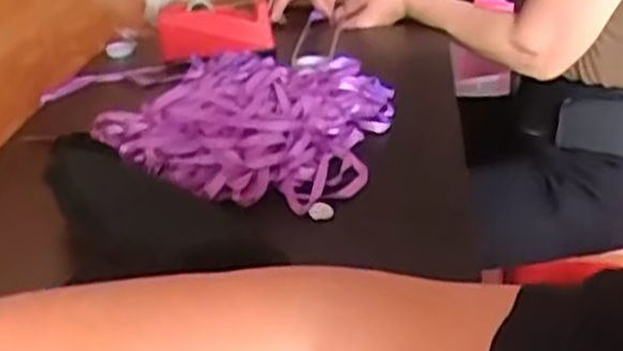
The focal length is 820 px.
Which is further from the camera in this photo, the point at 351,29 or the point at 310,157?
the point at 351,29

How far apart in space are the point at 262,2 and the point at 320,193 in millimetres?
399

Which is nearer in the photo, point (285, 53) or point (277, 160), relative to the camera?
point (277, 160)

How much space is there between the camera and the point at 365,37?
1.109 meters

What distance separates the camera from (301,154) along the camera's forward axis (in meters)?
0.749

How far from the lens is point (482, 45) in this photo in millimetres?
1076

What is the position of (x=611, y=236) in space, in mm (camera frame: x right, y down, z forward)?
(419, 85, 1148)

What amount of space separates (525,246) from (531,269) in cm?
7.1

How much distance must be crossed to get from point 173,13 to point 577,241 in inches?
24.81

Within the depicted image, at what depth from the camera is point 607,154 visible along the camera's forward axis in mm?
1072

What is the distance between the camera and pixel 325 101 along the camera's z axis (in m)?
0.824

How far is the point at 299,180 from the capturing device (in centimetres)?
73.0

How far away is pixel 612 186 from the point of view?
1.099 meters

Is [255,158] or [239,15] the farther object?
[239,15]

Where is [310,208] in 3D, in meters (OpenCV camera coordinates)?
(-0.001, 0.028, 0.692)

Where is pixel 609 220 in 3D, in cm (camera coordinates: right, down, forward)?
(40.9, 6.1, 112.8)

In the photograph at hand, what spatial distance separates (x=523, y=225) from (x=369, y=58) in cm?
30.3

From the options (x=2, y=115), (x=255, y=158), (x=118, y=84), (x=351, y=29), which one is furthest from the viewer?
(x=351, y=29)

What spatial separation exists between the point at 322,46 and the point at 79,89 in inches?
12.46

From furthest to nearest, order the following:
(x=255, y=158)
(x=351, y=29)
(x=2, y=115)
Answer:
(x=351, y=29) > (x=2, y=115) > (x=255, y=158)

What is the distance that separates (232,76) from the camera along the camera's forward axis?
797 millimetres

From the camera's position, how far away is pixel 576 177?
3.568ft

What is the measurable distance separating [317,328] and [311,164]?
0.463 metres
